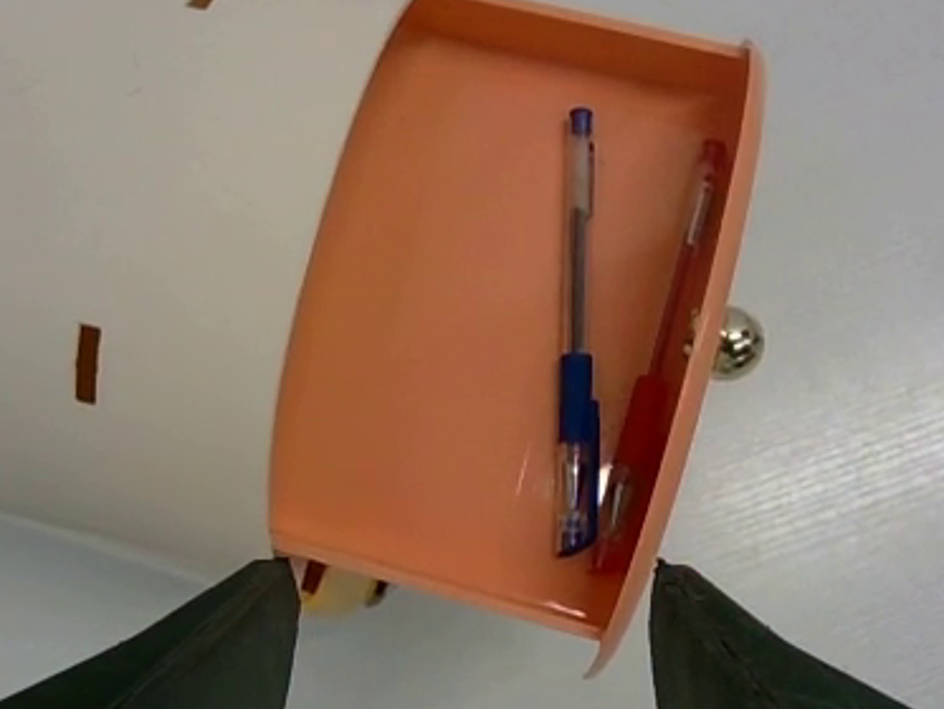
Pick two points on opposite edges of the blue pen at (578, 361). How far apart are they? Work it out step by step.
Real size ≈ 14.6 cm
Endpoints: (578, 110), (578, 550)
Size in the image = 550 - 110 = 440 px
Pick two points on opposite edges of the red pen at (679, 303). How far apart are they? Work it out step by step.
Real size ≈ 14.5 cm
Endpoints: (605, 571), (723, 146)
Size in the image = √((723 - 605)² + (571 - 146)²) = 441 px
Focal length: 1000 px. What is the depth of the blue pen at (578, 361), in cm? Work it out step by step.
Depth = focal length × real size / size in the image = 1000 × 14.6 / 440 = 33.2 cm
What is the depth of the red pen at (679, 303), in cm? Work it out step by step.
Depth = focal length × real size / size in the image = 1000 × 14.5 / 441 = 32.9 cm
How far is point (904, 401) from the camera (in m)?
0.49
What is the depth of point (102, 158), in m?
0.27
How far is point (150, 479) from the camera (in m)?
0.28
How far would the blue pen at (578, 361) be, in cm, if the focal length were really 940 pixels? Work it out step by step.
Depth = focal length × real size / size in the image = 940 × 14.6 / 440 = 31.2 cm
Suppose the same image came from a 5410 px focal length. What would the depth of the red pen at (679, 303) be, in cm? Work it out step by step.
Depth = focal length × real size / size in the image = 5410 × 14.5 / 441 = 177.9 cm
